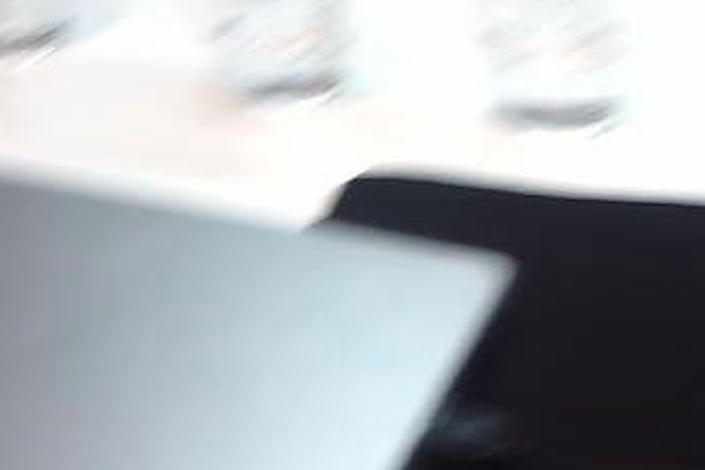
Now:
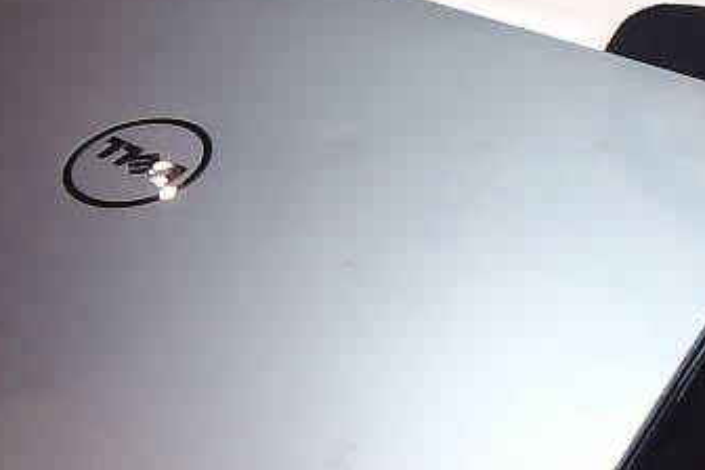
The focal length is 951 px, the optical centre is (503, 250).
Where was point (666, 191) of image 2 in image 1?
[365, 347]
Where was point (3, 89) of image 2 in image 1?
out of view
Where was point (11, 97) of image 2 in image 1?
out of view
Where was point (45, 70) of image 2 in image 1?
out of view
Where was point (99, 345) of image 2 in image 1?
out of view
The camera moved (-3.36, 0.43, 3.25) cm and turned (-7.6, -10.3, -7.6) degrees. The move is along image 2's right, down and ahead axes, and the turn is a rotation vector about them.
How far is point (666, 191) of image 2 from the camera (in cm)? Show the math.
Same point in image 1: (365, 347)
Lens distortion: small
With the camera's turn undone = (365, 347) rotated by (7.6, 10.3, 7.6) degrees = (534, 213)
Disparity in x = 534 - 666 = -132 px
Pixels from centre = 534 - 503 = 31 px
Depth = (focal length × move right - pixels from centre × move ahead) / disparity = (951 × (-3.36) - 31 × 3.25) / (-132) = (-3195.36 - 100.75) / (-132) = -3296.11 / (-132) = 25.0 cm
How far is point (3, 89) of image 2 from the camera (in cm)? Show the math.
Same point in image 1: out of view, so can't triangulate
Depth ≈ 29.5 cm
